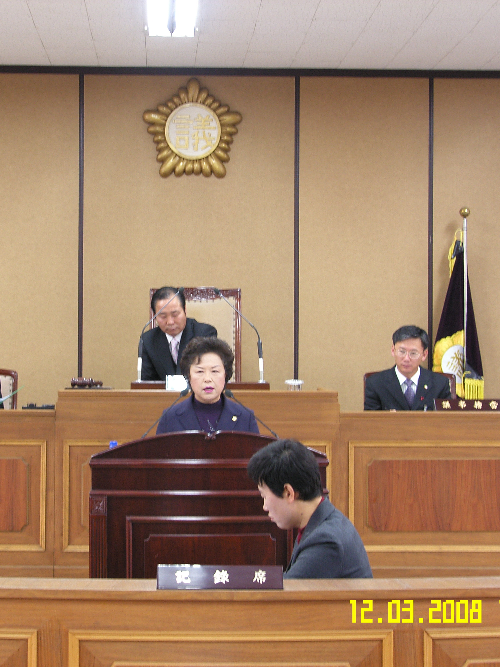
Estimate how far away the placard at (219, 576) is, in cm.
350.0
